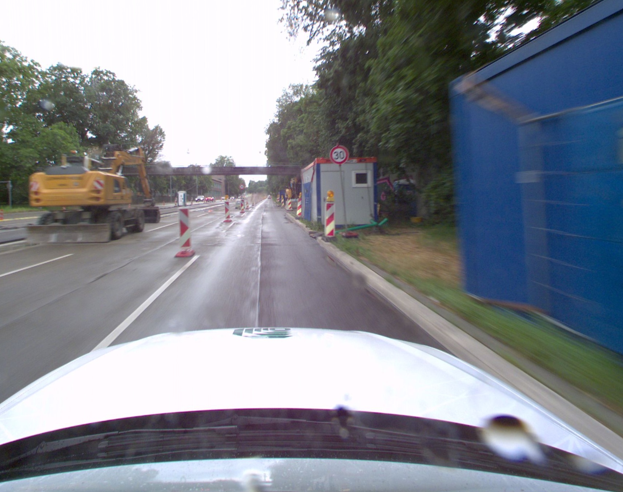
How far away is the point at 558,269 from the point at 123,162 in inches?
617

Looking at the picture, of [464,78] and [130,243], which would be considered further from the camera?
[130,243]

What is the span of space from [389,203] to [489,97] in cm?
1480

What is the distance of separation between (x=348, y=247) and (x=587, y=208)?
642 cm

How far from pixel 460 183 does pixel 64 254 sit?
9.33 meters

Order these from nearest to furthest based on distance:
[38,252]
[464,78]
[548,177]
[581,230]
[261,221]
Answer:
[581,230] → [548,177] → [464,78] → [38,252] → [261,221]

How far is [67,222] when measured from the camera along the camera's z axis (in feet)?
37.0

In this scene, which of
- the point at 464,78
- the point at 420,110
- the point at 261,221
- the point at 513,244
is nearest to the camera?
the point at 513,244

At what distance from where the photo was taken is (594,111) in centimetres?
289

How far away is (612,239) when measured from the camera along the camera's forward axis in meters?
2.93

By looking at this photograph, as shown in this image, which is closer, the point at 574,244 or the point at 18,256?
the point at 574,244

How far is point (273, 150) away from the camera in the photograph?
207 feet

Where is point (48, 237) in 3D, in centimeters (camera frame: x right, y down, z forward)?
(-882, -23, 1064)

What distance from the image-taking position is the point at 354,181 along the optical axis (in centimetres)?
1454

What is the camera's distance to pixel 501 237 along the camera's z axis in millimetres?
4203

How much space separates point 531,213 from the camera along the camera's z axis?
3.61 meters

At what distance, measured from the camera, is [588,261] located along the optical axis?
3157 millimetres

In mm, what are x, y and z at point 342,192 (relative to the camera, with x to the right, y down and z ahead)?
(1149, -2190, 14456)

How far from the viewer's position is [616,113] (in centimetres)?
274

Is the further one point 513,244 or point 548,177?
point 513,244

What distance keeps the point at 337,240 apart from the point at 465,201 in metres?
6.26

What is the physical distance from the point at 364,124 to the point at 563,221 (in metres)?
11.5

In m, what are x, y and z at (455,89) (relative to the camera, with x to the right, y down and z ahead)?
(1.78, -1.97, 4.56)
